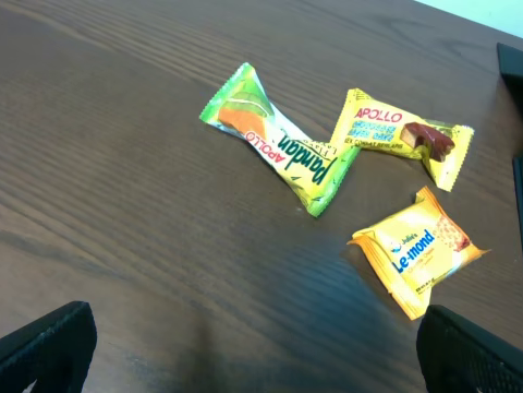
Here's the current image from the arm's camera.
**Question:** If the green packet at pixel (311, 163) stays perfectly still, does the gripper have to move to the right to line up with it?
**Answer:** Yes.

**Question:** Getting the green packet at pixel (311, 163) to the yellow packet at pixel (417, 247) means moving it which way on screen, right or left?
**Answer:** Right.

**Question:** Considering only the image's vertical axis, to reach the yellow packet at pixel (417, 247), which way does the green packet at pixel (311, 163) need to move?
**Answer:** Down.

